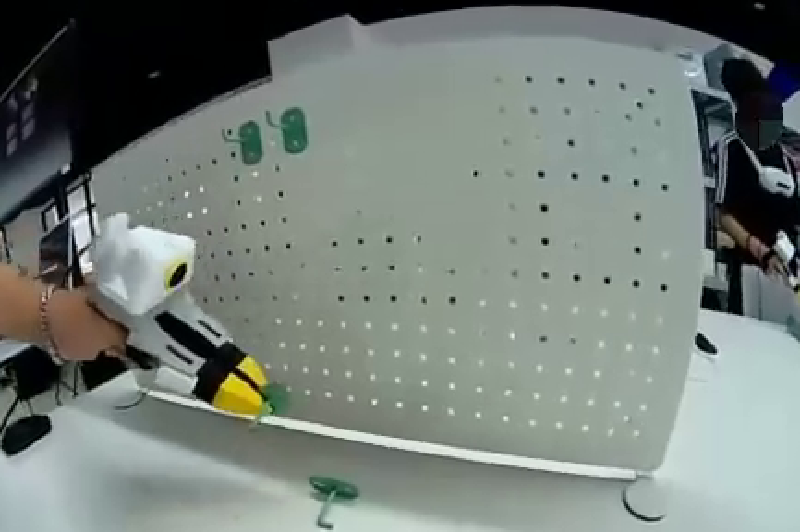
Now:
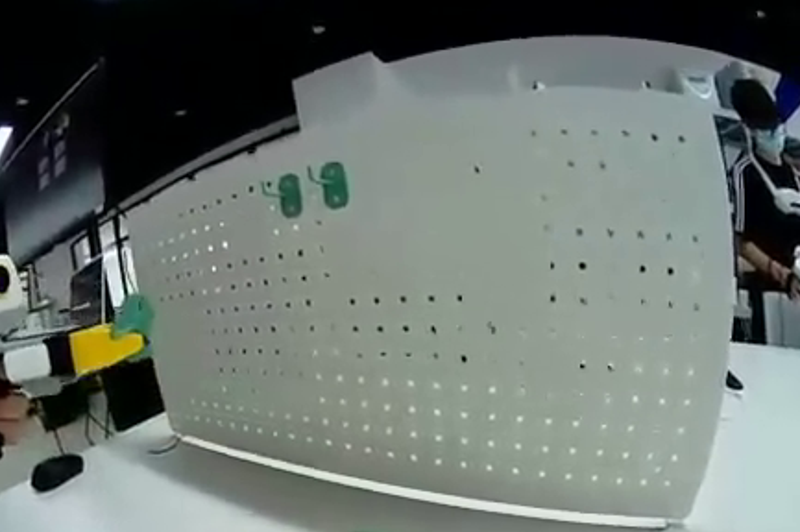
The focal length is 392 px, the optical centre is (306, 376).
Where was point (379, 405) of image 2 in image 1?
[338, 349]
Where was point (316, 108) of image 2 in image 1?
[291, 69]
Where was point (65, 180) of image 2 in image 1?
[33, 144]
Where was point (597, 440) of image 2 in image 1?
[563, 387]
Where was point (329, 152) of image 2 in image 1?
[291, 99]
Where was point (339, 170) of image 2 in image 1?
[298, 116]
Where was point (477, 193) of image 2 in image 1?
[437, 136]
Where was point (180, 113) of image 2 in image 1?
[152, 75]
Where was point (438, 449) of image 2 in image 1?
[399, 392]
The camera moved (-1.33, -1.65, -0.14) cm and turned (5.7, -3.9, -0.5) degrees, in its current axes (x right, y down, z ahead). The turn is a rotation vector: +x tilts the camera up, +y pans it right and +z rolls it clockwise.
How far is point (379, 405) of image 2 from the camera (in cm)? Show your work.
Same point in image 1: (338, 349)
Lens distortion: small
Without the rotation = (338, 349) rotated by (-5.7, 3.9, 0.5) degrees = (365, 388)
Parallax in y = 388 - 405 = -17 px
Pixels from centre = 388 - 376 = 12 px
Depth = (focal length * move down - pixels from centre * move ahead) / parallax = (392 * (-1.65) - 12 * (-0.14)) / (-17) = (-646.8 - (-1.68)) / (-17) = -645.12 / (-17) = 37.9 cm
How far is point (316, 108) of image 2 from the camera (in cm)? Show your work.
Same point in image 1: (291, 69)
Lens distortion: too large to triangulate
Depth by eye: about 257.8 cm
